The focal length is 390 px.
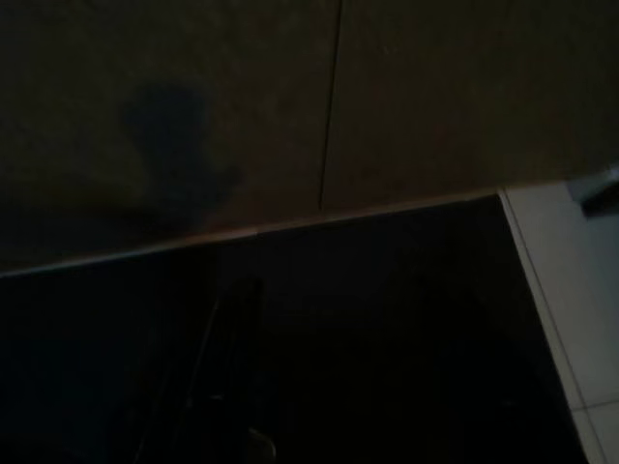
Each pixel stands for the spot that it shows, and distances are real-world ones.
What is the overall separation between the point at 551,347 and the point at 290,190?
0.527 meters

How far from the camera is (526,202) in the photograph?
74.1 cm

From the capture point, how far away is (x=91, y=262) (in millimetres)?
698

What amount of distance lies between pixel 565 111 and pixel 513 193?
32.0 centimetres

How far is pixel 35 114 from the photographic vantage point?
32.2 centimetres

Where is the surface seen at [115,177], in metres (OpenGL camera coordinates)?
(-0.217, 0.050, -0.432)

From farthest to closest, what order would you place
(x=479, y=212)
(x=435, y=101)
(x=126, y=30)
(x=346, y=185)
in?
1. (x=479, y=212)
2. (x=346, y=185)
3. (x=435, y=101)
4. (x=126, y=30)

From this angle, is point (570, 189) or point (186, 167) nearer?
point (186, 167)

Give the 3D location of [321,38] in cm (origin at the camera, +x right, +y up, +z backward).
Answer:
(0.8, 13.8, -29.4)

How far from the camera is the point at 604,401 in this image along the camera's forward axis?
2.139 feet

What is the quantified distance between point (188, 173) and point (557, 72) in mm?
395

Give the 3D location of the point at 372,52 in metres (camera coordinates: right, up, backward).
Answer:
(0.050, 0.137, -0.316)

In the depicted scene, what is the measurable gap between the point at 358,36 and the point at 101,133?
24.4 cm

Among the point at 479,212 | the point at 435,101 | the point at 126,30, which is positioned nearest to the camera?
the point at 126,30

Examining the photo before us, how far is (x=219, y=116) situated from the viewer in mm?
360

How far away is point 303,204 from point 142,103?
0.302 meters

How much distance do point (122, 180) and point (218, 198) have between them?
0.123 m

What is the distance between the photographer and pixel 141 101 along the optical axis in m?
0.326

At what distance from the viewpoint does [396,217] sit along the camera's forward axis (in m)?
0.721

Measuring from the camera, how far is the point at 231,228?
25.41 inches

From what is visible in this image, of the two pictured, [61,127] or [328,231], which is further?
[328,231]

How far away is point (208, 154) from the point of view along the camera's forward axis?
0.416m

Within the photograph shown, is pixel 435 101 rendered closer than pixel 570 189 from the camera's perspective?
Yes
